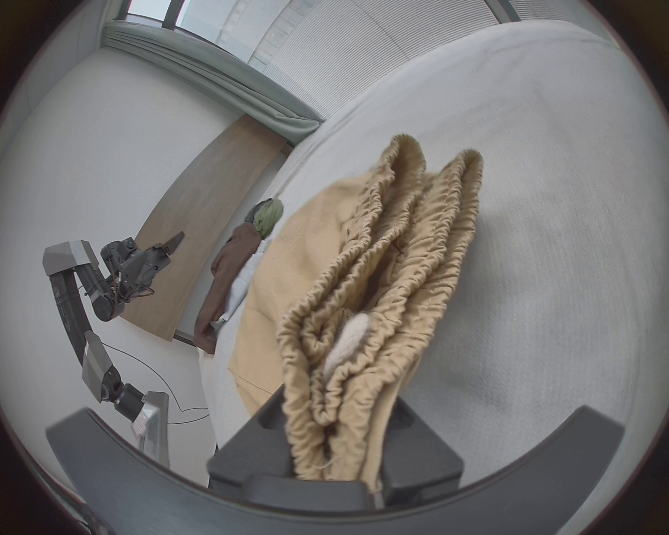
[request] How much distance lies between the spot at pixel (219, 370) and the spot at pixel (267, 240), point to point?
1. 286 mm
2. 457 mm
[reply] 1
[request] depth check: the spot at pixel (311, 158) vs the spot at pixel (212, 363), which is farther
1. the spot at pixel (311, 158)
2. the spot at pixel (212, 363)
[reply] 1
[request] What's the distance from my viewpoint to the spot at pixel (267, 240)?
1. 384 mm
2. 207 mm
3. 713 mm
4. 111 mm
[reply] 1
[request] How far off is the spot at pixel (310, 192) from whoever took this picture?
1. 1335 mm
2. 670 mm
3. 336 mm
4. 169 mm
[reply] 3
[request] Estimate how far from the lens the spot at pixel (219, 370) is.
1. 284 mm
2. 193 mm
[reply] 1
